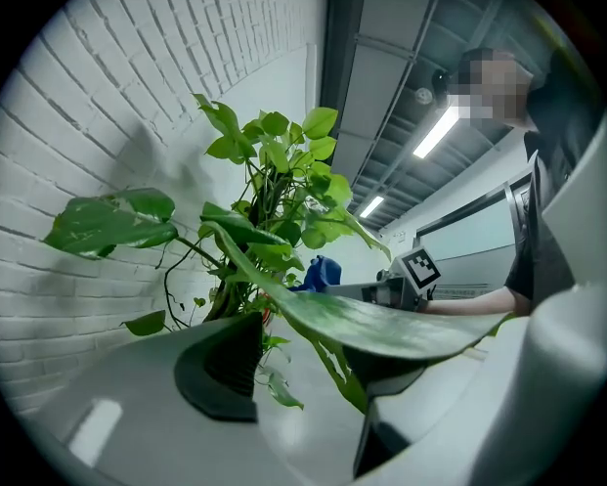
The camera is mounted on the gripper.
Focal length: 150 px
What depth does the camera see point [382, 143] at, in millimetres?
Maybe 2043 mm.

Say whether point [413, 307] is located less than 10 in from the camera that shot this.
yes

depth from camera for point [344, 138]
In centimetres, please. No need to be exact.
Approximately 191 cm.

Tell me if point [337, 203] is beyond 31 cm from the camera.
yes

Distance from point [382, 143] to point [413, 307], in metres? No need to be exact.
They're about 2.85 m apart.

